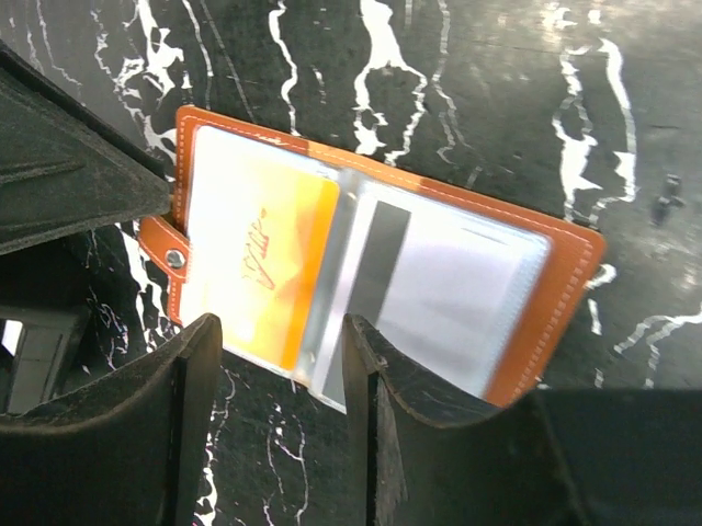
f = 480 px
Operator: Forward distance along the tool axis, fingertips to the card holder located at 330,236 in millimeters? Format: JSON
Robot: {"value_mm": 37}
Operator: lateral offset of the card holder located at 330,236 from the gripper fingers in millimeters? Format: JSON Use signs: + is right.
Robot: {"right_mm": 18}
